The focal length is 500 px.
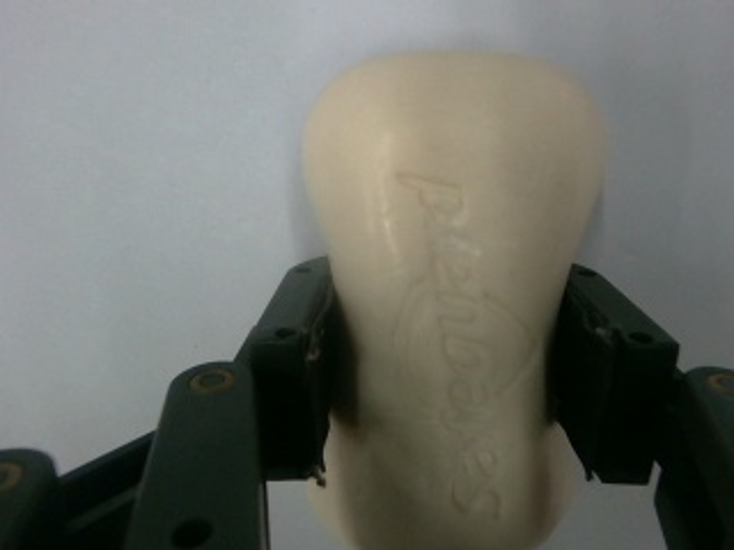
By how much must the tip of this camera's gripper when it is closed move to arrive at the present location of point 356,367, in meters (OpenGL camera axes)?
(-0.015, -0.008, 0.037)

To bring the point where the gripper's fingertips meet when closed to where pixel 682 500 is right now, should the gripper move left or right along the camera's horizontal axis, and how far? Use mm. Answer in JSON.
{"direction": "right", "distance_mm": 27}

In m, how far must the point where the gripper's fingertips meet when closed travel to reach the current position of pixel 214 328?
0.05

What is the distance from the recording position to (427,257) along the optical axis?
0.223 ft

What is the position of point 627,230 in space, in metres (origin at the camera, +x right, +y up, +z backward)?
(0.056, 0.010, -0.105)

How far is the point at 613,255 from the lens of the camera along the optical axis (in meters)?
0.11

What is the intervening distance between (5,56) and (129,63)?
1.00 inches

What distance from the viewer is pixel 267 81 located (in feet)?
0.34

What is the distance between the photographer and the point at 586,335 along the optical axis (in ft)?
0.24

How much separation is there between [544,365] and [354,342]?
30mm

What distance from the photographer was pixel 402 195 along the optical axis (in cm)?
6.8

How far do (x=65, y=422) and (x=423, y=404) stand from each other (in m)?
0.10

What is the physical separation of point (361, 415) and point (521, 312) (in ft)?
0.09

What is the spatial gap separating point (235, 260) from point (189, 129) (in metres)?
0.03

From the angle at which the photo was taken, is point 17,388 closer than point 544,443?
No

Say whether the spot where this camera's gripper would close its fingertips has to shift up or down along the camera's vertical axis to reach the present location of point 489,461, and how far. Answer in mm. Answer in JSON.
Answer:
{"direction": "down", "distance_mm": 20}

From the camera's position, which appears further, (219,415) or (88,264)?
(88,264)

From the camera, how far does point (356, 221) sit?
7.2cm

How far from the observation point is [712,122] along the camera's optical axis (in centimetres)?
10.0

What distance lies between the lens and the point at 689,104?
0.10 meters

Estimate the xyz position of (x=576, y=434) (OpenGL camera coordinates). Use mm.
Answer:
(32, -24, -74)

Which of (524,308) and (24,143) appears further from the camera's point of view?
(24,143)

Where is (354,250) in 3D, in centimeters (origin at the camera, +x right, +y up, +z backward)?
(-0.2, 0.3, -7.3)

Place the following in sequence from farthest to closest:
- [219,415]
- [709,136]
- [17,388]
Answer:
1. [17,388]
2. [709,136]
3. [219,415]

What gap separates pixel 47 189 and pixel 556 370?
11.0 cm

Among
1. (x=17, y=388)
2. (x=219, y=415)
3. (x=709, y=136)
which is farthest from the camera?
(x=17, y=388)

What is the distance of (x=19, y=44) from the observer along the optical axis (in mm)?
104
